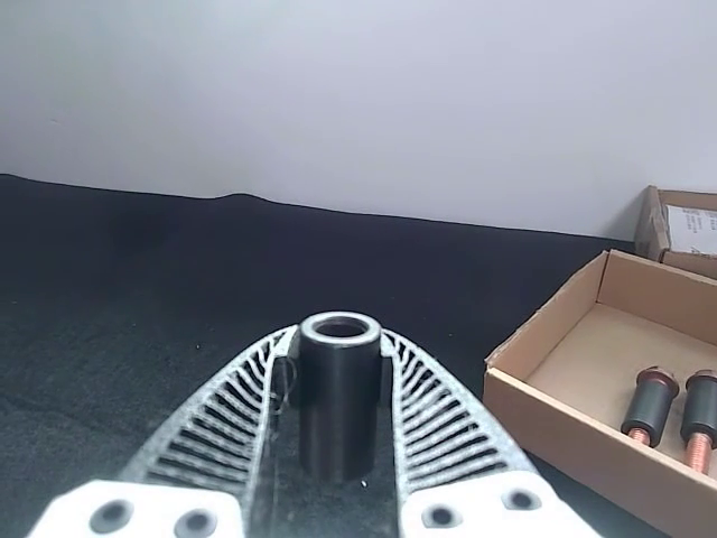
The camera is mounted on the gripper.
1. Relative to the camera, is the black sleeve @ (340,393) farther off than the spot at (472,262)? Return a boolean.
false
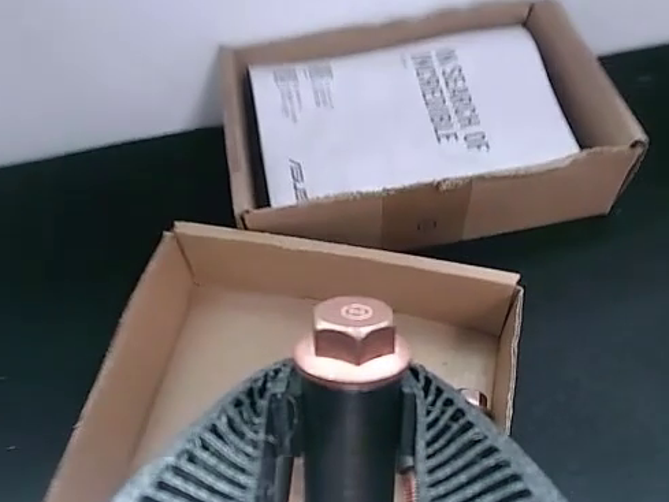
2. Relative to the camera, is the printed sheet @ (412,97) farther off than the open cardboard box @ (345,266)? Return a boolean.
true
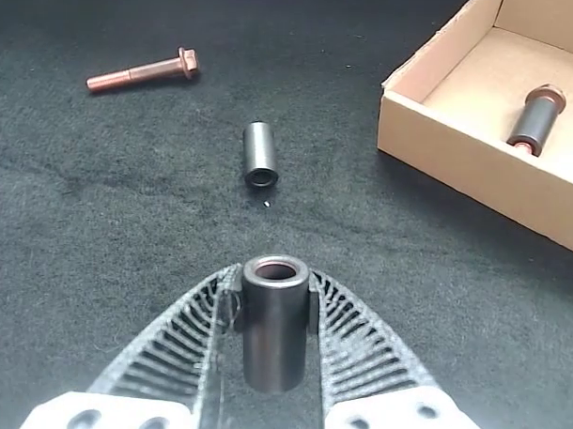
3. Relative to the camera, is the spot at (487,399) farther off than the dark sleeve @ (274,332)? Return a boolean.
true
